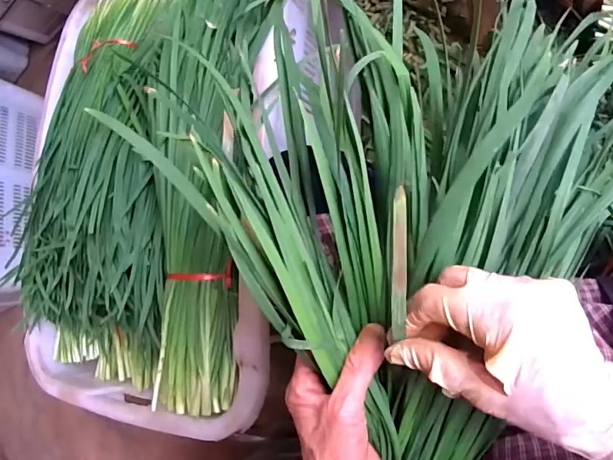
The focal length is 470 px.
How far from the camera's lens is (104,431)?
103.9 cm

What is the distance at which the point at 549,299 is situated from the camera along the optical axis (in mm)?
215

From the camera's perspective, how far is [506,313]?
8.11 inches

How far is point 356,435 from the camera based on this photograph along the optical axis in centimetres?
27.0

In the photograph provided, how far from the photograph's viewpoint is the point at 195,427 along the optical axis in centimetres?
46.8

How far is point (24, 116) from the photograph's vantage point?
4.098 ft

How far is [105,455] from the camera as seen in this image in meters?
1.027

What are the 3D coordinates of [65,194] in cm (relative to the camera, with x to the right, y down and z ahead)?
(-34.4, -6.0, 60.9)

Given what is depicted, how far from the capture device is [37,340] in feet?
2.193

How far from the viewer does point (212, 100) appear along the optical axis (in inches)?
19.84
